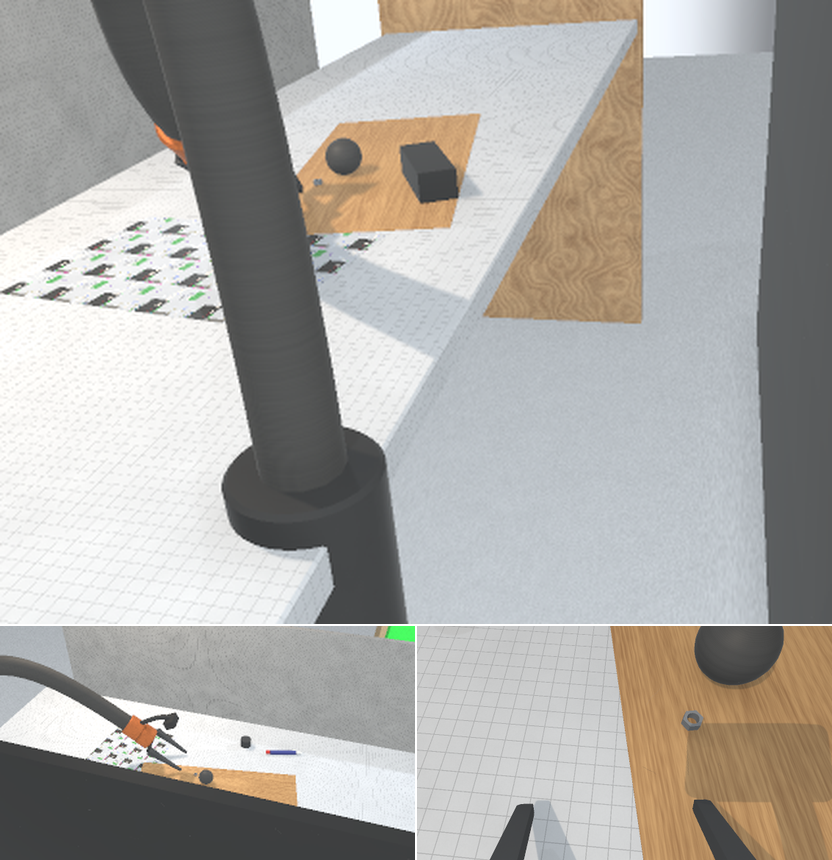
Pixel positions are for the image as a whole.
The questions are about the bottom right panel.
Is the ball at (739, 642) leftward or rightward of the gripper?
Right for the ball at (739, 642).
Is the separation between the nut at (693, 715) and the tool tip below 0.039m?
no
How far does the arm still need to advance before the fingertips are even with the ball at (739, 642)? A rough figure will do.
0.04m ahead.
